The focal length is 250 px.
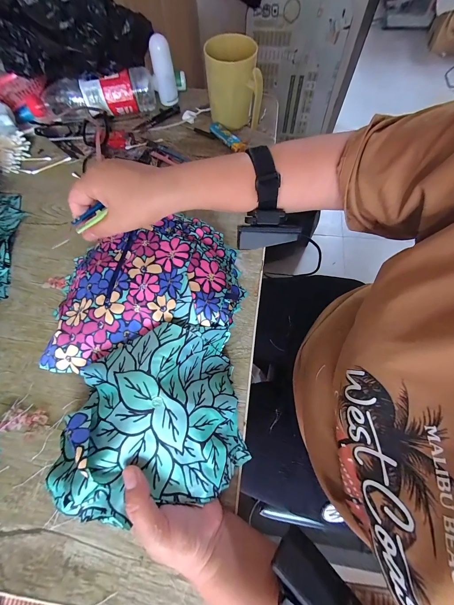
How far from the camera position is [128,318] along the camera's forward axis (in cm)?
26.8

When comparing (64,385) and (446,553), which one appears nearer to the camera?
(446,553)

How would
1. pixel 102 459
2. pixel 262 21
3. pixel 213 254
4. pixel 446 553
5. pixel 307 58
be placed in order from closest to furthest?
pixel 446 553 < pixel 102 459 < pixel 213 254 < pixel 262 21 < pixel 307 58

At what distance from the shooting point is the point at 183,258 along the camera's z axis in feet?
0.907

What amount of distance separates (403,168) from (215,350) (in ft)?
0.795

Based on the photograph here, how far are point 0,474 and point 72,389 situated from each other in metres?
0.106

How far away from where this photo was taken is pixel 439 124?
183 millimetres

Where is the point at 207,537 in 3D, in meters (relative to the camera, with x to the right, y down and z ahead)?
(-0.017, 0.203, 0.219)

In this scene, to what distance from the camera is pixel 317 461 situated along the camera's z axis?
30.8cm

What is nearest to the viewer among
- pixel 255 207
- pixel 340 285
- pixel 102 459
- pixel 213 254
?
pixel 102 459

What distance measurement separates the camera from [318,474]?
307 millimetres

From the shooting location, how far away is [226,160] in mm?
261

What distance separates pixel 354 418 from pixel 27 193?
566 millimetres

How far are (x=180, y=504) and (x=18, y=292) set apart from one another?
346mm

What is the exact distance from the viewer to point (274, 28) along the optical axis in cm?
100.2

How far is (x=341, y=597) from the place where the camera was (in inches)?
7.41

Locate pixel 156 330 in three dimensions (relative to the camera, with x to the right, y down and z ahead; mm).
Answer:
(-71, 28, 255)

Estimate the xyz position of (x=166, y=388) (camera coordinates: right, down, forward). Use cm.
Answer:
(-5.6, 8.0, 23.6)

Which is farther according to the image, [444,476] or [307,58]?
[307,58]

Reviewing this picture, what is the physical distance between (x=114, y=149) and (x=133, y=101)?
0.102m

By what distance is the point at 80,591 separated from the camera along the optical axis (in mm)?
240

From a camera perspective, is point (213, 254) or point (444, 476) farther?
point (213, 254)

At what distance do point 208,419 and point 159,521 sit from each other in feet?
0.273
